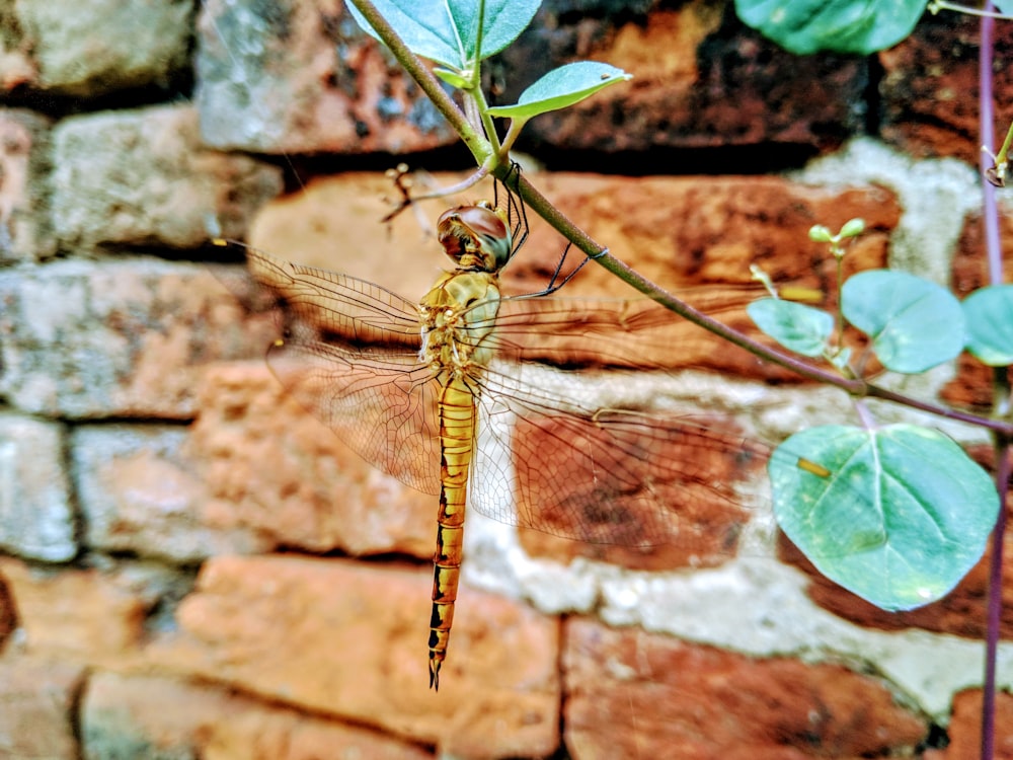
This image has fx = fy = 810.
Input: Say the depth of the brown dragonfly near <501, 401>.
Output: I'd estimate 8.8 cm.
